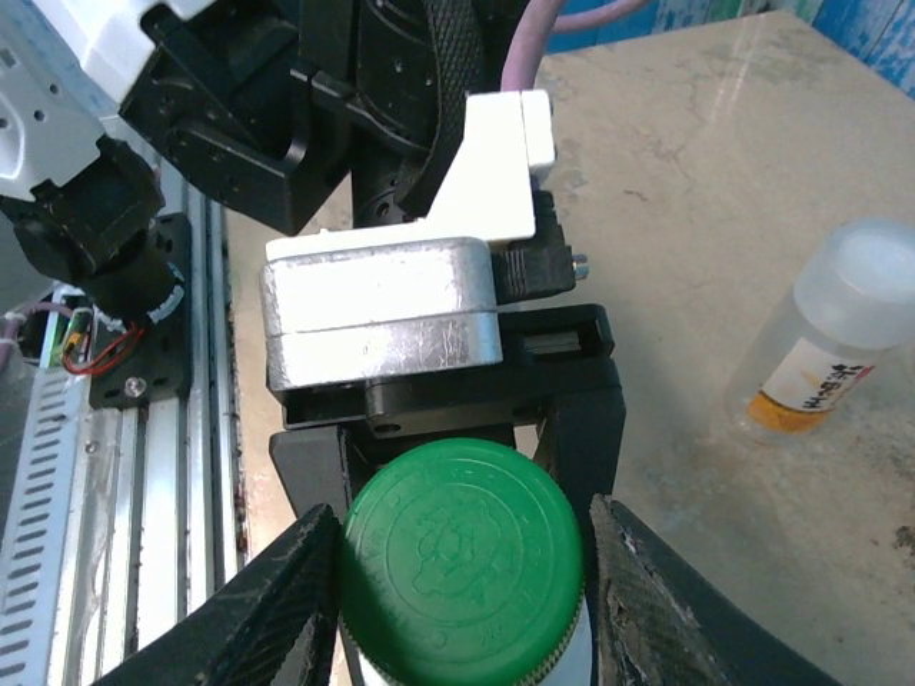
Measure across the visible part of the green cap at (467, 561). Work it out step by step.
True size: about 3.7 cm
Edge pixels: (339, 561), (582, 561)
Apparent size = 582 - 339 = 243 px
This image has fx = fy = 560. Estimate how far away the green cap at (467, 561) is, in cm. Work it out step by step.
Depth = focal length * true size / apparent size = 560 * 3.7 / 243 = 8.5 cm
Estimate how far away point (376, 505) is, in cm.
8.9
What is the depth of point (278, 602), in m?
0.066
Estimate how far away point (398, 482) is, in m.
0.090
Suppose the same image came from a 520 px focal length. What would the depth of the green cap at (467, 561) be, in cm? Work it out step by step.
Depth = focal length * true size / apparent size = 520 * 3.7 / 243 = 7.9 cm
